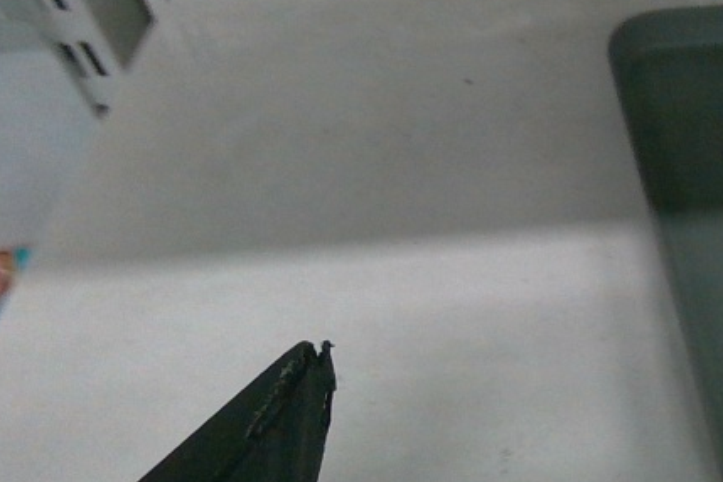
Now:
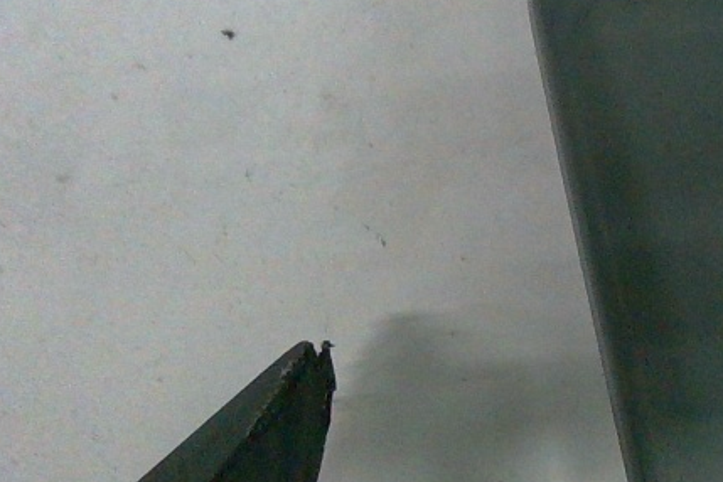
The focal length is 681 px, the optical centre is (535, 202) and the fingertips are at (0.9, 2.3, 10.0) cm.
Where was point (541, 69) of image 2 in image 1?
[617, 94]
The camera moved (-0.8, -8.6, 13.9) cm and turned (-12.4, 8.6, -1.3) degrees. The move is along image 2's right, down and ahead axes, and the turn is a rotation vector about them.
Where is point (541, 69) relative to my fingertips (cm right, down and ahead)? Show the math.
In image 1: (617, 94)
Lens distortion: small
Without the rotation = (617, 94) rotated by (12.4, -8.6, 1.3) degrees = (520, -63)
Disparity in y = -63 − 69 = -132 px
Pixels from centre = -63 − 202 = -265 px
Depth = (focal length × move down − pixels from centre × move ahead) / disparity = (681 × (-8.6) − (-265) × 13.9) / (-132) = (-5856.6 − (-3683.5)) / (-132) = -2173.1 / (-132) = 16.5 cm
Right of the camera = (x − centre x) × depth / focal length = (541 − 535) × 16.5 / 681 = 0.1 cm
Down from the camera = (y − centre y) × depth / focal length = (69 − 202) × 16.5 / 681 = -3.2 cm
From the fingertips = (right, down, depth) − fingertips = (0.1, -3.2, 16.5) − (0.9, 2.3, 10.0) = (-0.8, -5.5, 6.5) cm
Is that point where the fingertips would close? no
